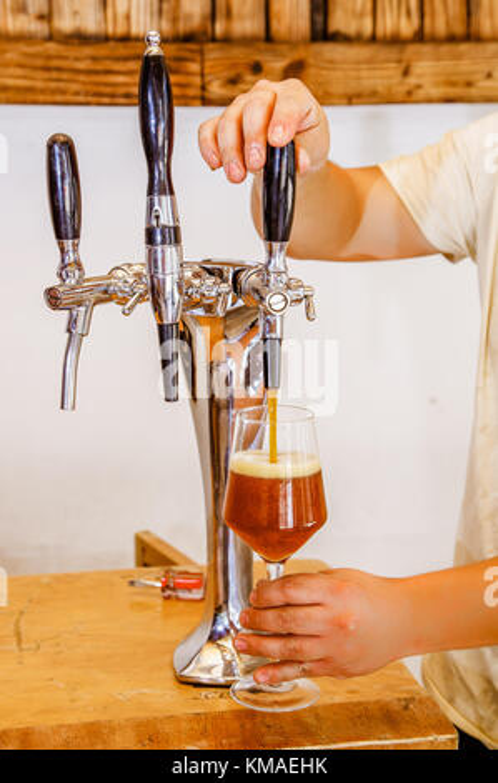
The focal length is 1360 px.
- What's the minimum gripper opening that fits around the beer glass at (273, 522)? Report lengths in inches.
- The beer glass at (273, 522): about 2.9 inches.
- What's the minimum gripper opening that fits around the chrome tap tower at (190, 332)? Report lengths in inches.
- The chrome tap tower at (190, 332): about 7.2 inches.
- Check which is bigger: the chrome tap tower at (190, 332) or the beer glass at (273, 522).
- Going with the chrome tap tower.
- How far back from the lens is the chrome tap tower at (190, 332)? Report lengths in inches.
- Approximately 40.9 inches.
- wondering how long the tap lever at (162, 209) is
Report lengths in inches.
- around 9.7 inches
